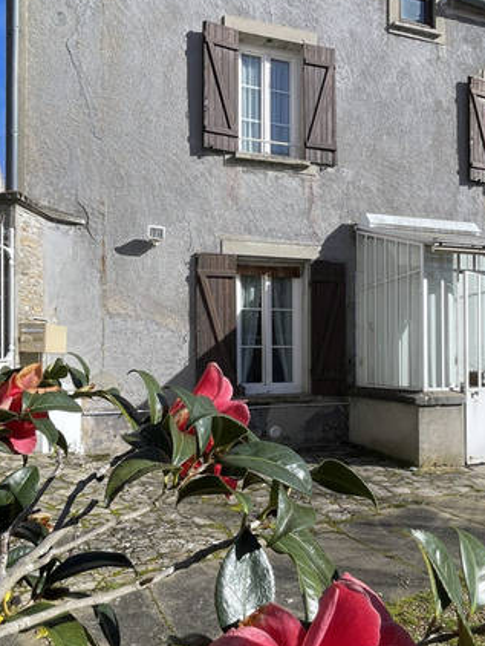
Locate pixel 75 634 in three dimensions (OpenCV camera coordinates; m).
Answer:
(-0.19, 0.36, 0.68)

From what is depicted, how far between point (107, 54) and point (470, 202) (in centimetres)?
517

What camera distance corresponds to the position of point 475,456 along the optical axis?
6.70 m

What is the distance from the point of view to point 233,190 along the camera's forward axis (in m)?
7.67

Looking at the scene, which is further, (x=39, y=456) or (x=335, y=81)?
(x=335, y=81)

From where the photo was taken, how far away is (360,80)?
832cm

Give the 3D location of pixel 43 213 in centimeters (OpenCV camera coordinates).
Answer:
(-212, -115, 669)

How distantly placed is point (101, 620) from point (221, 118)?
739 centimetres

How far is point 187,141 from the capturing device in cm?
754

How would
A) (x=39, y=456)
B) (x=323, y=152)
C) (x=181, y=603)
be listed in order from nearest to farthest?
(x=181, y=603) → (x=39, y=456) → (x=323, y=152)

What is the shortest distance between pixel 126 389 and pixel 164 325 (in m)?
0.91

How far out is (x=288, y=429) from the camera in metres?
7.48

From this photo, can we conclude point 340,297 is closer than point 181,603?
No

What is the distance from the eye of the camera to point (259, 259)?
7735 millimetres

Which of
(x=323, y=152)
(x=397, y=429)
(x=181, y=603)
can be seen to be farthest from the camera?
(x=323, y=152)

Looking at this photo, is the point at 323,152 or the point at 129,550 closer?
the point at 129,550

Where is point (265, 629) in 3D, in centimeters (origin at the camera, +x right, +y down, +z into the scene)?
(2, 20, 39)

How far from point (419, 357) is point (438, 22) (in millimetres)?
5074

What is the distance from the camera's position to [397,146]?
27.6 ft

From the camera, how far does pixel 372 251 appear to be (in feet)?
25.4

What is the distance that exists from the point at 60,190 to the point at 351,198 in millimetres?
3670

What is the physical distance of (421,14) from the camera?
882cm

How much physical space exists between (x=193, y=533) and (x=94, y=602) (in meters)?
3.42
